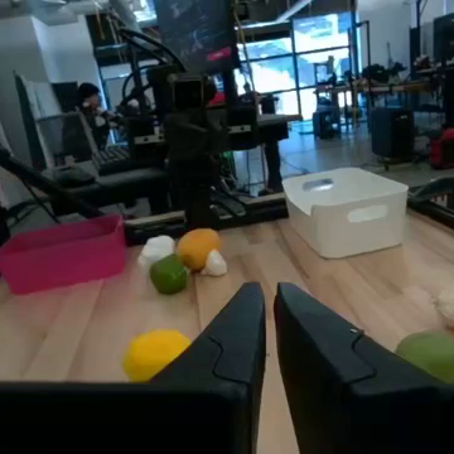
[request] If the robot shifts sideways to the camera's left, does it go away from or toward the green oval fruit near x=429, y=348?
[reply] away from
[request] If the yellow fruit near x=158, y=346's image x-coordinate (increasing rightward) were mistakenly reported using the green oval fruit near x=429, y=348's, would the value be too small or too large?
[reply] too large
